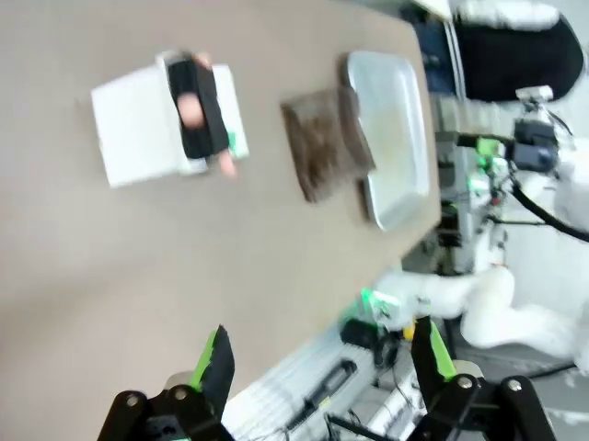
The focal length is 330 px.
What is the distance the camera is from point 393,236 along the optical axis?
73.7 cm

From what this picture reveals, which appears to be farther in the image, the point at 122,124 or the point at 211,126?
the point at 122,124

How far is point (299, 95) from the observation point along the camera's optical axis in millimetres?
495

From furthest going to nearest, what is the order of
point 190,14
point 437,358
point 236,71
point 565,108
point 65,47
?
point 565,108
point 236,71
point 190,14
point 65,47
point 437,358

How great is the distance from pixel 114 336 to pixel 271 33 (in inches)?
18.13

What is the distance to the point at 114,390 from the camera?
0.310m

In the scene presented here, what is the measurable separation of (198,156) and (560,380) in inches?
146.67

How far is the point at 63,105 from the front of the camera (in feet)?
0.849

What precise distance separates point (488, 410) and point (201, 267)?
36.1 cm

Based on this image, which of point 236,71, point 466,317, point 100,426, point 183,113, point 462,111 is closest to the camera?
point 183,113

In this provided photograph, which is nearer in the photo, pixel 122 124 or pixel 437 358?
pixel 437 358

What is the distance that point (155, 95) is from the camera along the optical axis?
0.271m

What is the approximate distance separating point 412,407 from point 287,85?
113.7 centimetres

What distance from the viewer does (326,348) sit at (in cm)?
82.2

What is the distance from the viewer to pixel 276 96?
18.14 inches

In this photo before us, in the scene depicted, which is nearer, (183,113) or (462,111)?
(183,113)

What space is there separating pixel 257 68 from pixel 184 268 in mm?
287

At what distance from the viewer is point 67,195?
27.3 cm

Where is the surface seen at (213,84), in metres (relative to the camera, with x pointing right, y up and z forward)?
(-0.065, 0.114, 0.247)

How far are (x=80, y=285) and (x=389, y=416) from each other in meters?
0.991

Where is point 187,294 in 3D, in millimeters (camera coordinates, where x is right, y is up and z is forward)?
(-128, -82, 380)

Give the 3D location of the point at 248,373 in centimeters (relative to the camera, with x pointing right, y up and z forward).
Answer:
(-6.8, -21.7, 45.4)

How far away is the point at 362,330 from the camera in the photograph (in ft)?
2.796
